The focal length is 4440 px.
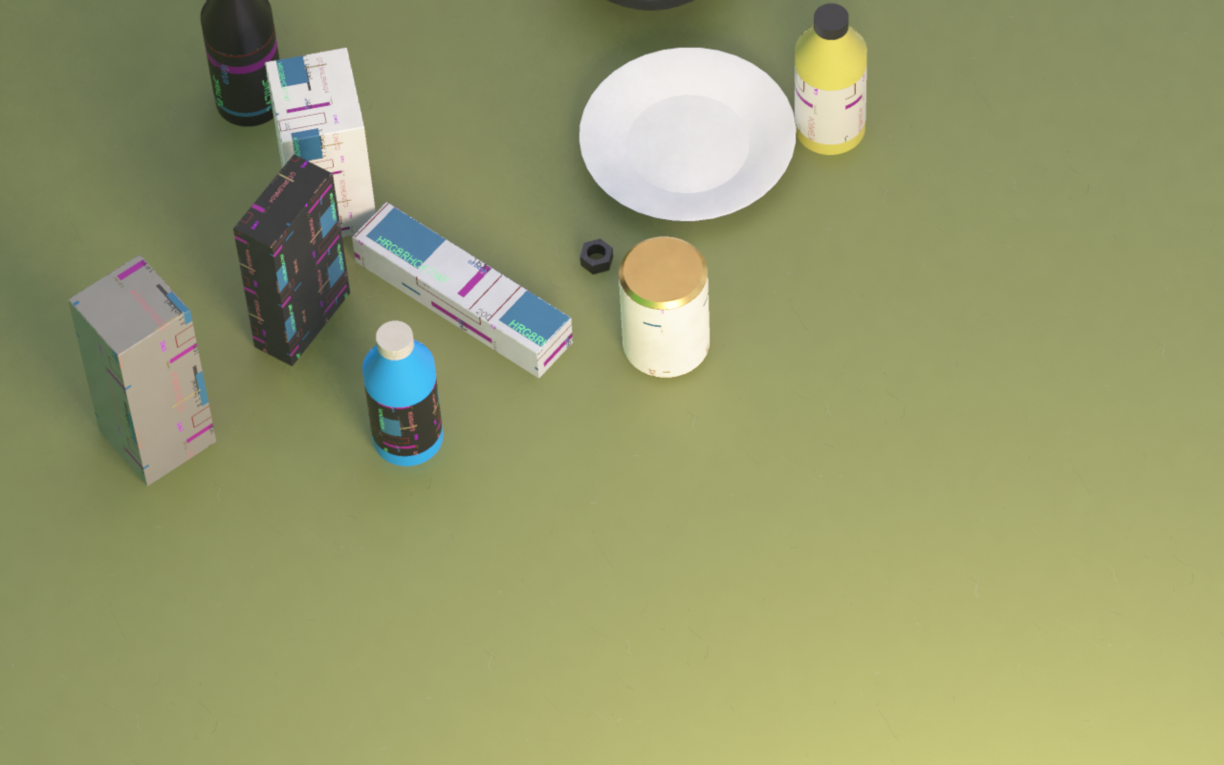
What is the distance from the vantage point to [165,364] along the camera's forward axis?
3.612m

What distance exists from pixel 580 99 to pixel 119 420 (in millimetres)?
538

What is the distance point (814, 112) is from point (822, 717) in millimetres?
570

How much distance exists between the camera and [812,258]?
12.555 ft

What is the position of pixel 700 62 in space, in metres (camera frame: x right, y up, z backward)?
(0.078, 0.283, -3.930)

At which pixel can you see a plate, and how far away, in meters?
(688,134), 3.901 meters

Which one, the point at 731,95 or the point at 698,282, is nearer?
the point at 698,282

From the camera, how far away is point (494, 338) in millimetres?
3767

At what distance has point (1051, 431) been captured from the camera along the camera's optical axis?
3.720 metres

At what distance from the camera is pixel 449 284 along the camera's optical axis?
3.778 m

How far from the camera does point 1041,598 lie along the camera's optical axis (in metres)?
3.630

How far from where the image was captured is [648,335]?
3.710 metres

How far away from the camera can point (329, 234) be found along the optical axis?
3.728 meters

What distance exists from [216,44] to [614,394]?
0.465m

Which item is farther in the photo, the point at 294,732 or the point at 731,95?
the point at 731,95

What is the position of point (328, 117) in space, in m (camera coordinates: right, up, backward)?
(-0.239, 0.224, -3.742)

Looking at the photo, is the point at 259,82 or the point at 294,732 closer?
the point at 294,732

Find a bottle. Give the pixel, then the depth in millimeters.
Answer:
(402, 397), 3637 millimeters

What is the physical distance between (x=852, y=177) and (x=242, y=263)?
555 mm
